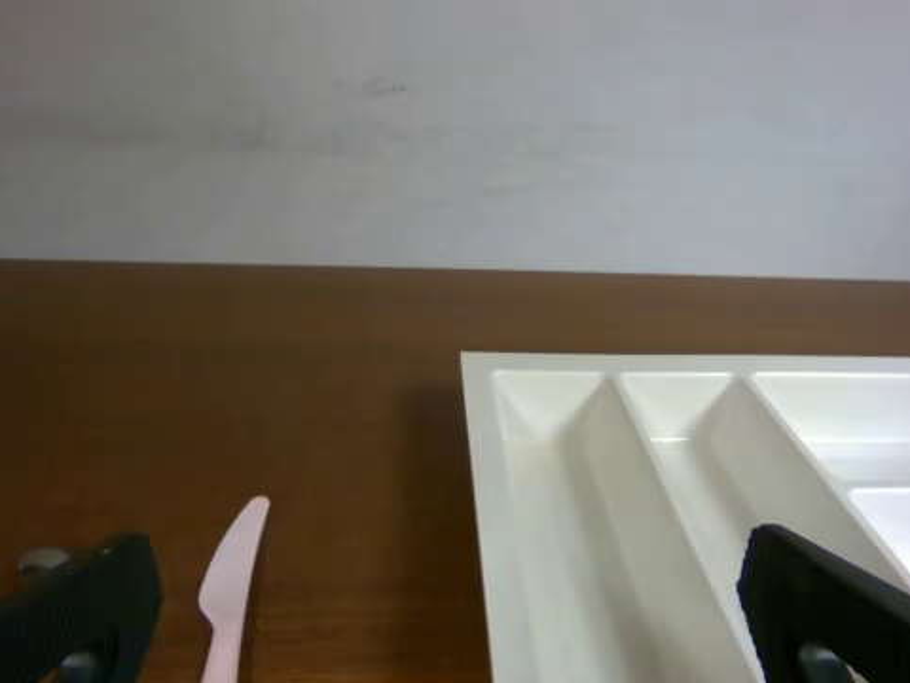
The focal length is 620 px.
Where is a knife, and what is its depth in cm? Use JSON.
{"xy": [232, 566], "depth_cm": 29.0}
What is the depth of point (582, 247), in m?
0.615
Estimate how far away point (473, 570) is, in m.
0.298
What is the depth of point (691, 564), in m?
0.263
